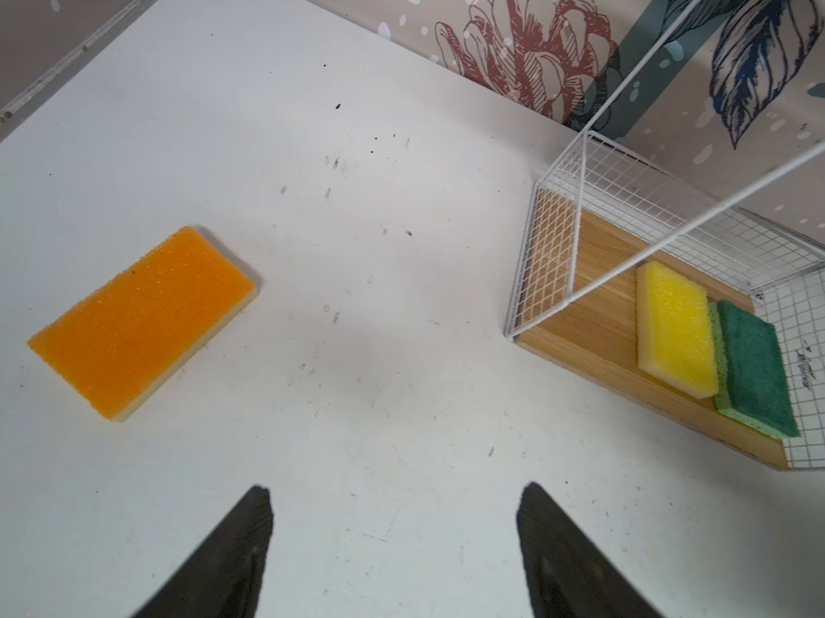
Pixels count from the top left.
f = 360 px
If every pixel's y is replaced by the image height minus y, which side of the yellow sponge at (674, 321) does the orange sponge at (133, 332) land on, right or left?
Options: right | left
left
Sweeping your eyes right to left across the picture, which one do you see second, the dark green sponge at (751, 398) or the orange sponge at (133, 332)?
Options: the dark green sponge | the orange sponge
the orange sponge
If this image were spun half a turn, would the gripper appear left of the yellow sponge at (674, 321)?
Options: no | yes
no
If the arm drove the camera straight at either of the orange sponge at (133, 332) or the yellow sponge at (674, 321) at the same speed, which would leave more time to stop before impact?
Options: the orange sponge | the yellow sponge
the yellow sponge
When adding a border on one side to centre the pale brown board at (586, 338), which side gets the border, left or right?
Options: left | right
right
